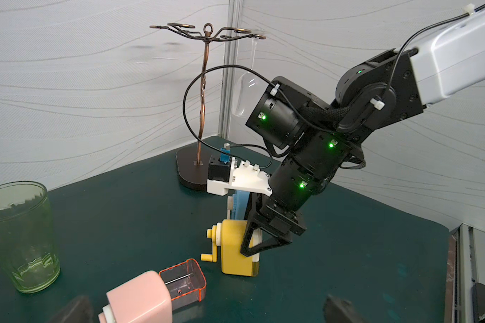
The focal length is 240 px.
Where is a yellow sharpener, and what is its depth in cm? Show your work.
Pixel: (226, 233)
Edges: (228, 273), (233, 220)
Size in the image = sqrt((233 - 228)^2 + (273 - 220)^2) = 53 px
Actual size ≈ 8.6 cm
Depth = focal length * actual size / size in the image = 240 * 8.6 / 53 = 38.9 cm
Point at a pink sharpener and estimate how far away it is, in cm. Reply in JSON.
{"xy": [136, 318], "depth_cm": 25.2}
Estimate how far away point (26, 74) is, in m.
0.456
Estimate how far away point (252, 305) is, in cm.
35.0
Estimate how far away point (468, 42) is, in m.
0.201
